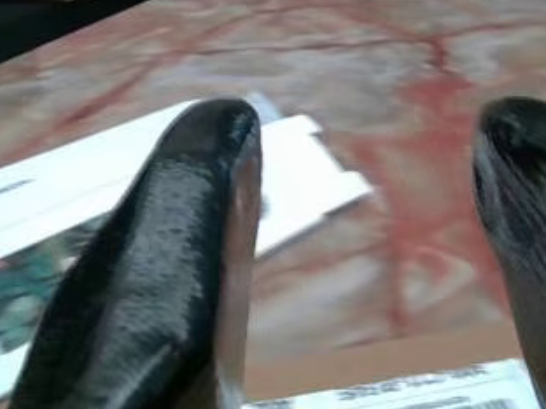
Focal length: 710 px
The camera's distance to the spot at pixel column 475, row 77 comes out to 50.8 centimeters.
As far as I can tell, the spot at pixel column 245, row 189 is 8.7 centimeters from the camera.
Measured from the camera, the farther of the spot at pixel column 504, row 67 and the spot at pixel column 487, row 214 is the spot at pixel column 504, row 67.
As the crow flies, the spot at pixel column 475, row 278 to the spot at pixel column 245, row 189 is 23.0 centimeters.
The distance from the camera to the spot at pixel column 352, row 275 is 30.3 centimeters.
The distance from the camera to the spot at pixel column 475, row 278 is 29.7 centimeters.
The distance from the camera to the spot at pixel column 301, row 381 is 24.1 centimeters.
